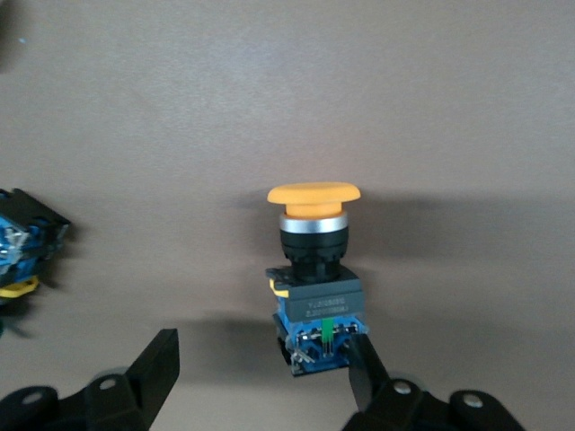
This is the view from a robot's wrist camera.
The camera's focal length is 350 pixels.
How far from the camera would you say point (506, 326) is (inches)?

~6.8 inches

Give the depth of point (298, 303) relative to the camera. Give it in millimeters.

~144 millimeters

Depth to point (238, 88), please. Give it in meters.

~0.164 meters

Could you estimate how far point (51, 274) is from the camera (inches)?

~7.4 inches

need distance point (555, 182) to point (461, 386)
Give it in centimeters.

~11.2 centimeters

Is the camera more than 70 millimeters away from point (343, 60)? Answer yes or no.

Yes

